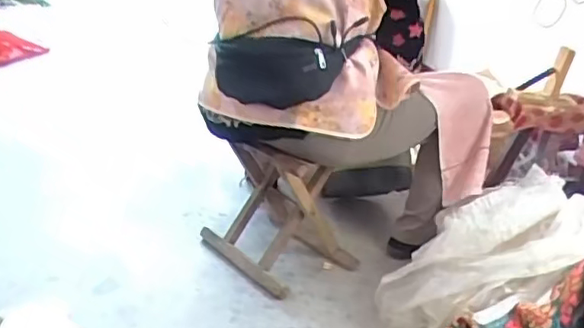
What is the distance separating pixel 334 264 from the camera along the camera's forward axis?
62.88 inches

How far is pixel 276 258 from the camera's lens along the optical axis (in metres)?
1.57

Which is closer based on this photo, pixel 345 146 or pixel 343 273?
pixel 345 146

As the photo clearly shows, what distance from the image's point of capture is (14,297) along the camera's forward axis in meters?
1.27

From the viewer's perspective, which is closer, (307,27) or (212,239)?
(307,27)

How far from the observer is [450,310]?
121.6 cm

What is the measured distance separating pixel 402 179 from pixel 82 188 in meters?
1.06

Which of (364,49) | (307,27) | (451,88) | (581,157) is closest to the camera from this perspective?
(307,27)

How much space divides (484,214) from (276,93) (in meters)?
0.49

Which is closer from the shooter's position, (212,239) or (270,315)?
(270,315)

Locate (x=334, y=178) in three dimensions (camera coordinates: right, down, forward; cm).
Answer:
(12.2, 4.1, 173.1)

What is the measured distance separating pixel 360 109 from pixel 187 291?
570 mm

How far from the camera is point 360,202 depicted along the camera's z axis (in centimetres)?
220.1

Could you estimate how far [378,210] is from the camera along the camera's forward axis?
89.95 inches

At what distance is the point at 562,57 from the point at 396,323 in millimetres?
912

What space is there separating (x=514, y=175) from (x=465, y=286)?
999mm

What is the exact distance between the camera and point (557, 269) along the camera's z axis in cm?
119.2

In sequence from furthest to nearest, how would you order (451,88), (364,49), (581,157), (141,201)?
(141,201), (581,157), (451,88), (364,49)

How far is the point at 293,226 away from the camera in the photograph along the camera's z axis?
5.568 ft

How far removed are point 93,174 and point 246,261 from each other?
0.76 m

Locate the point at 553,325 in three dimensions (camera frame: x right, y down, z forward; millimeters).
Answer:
(113, 70, 259)

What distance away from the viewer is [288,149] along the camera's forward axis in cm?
133.0

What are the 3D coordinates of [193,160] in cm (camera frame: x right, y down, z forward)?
(-29.9, -1.0, 181.5)
